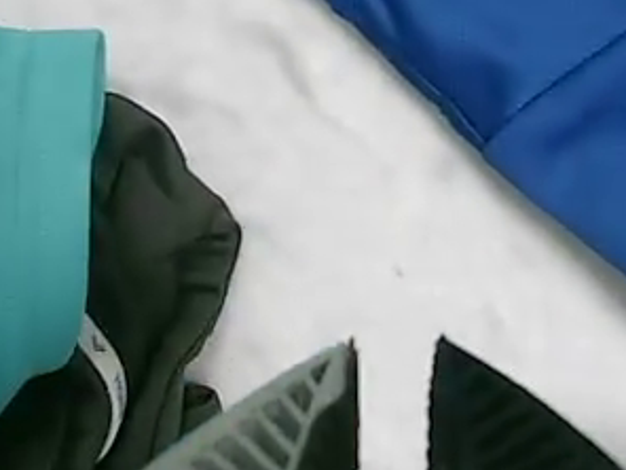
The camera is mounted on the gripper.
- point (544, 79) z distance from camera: 22 cm
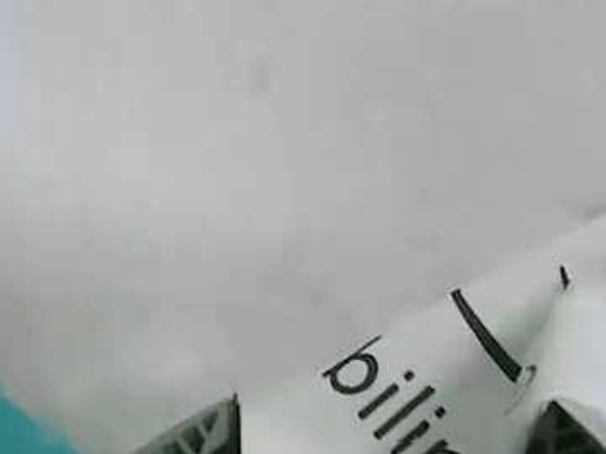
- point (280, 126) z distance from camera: 22 cm
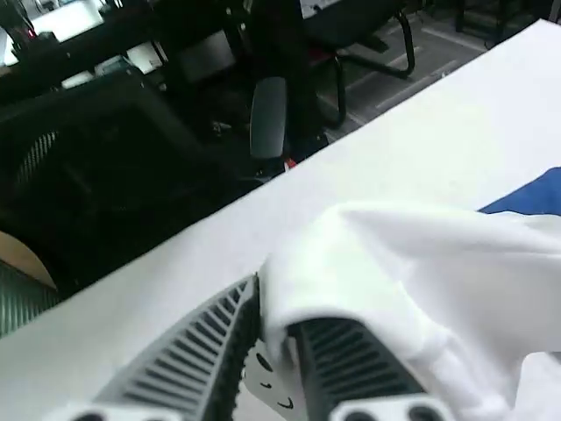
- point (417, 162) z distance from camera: 51 cm
